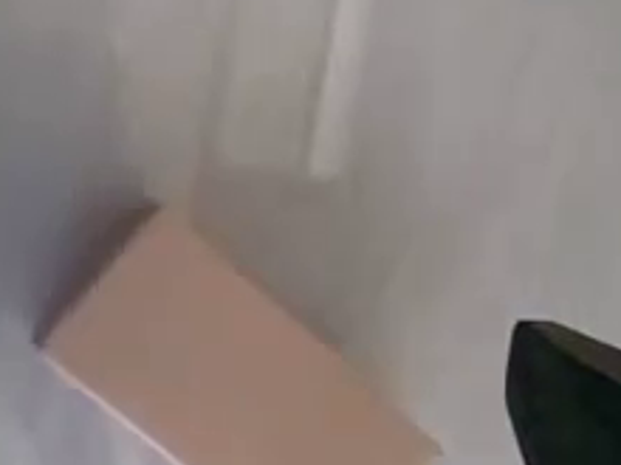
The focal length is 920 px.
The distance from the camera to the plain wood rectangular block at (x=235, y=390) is 14 cm.
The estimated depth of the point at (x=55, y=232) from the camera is 14 cm.
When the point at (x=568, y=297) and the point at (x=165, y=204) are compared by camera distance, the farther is the point at (x=568, y=297).
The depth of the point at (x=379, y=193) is 16 cm.
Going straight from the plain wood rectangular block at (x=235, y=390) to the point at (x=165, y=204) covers 3 cm.
